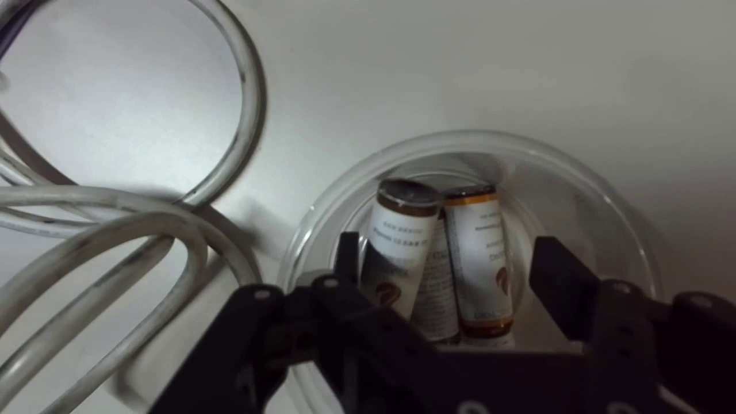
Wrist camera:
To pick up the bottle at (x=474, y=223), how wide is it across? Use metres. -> approx. 0.024 metres
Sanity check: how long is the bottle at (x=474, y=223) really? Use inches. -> approx. 2.7 inches
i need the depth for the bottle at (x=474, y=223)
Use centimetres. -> approx. 18.4 centimetres
